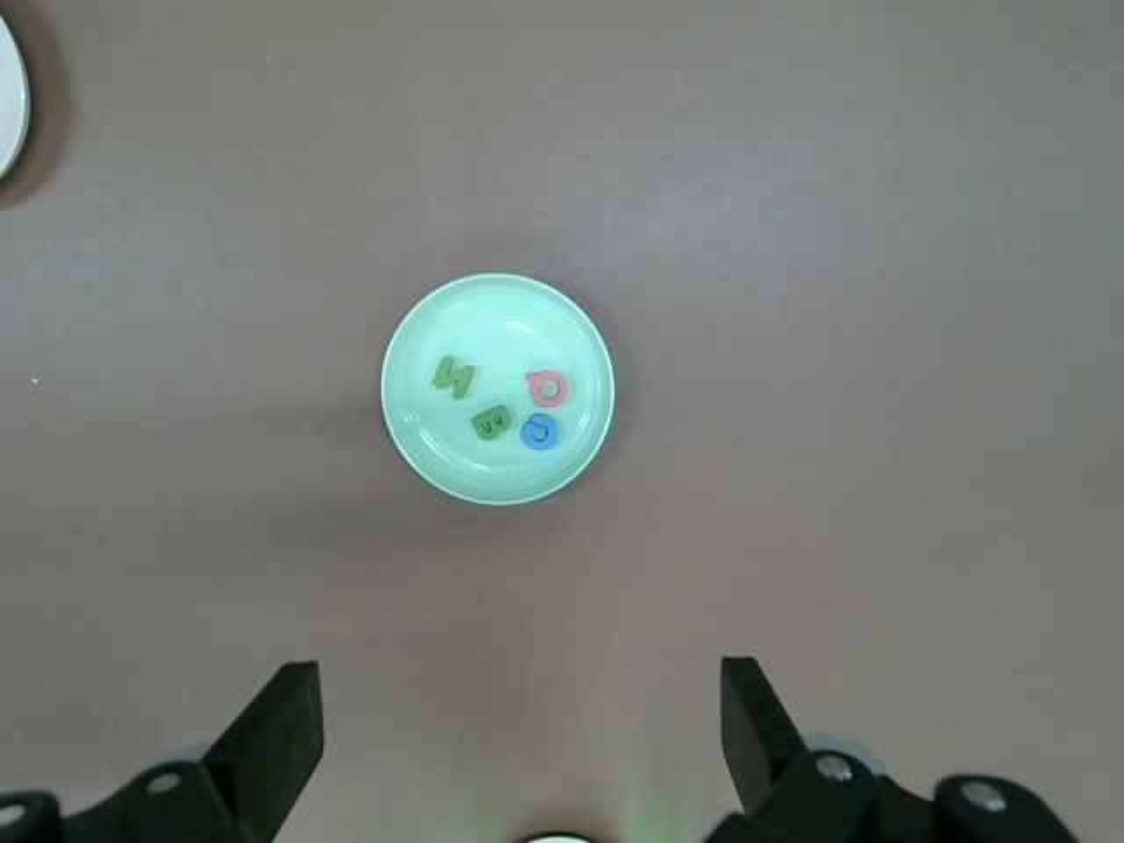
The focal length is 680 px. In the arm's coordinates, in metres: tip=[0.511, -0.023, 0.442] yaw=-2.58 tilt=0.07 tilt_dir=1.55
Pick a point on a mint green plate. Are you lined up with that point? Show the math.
Mint green plate: at (497, 367)
Going straight down, the gripper lands at: (567, 405)
Offset right in the image: about -0.061 m
Offset up in the image: about 0.033 m
Image right, in the arm's axes = (cos(yaw), sin(yaw)) = (cos(-2.58), sin(-2.58)) = (-0.846, -0.533)
Image up, in the arm's axes = (-sin(yaw), cos(yaw)) = (0.533, -0.846)
Move = offset right * image right + offset up * image up = -0.061 * (-0.846, -0.533) + 0.033 * (0.533, -0.846) = (0.069, 0.005) m
Goal = tip + move = (0.511, -0.023) + (0.069, 0.005) = (0.580, -0.018) m
Length of the move = sqrt(0.069^2 + 0.005^2) = 0.069 m
Lined up (within 0.02 m)? 0.069 >= 0.02, so no
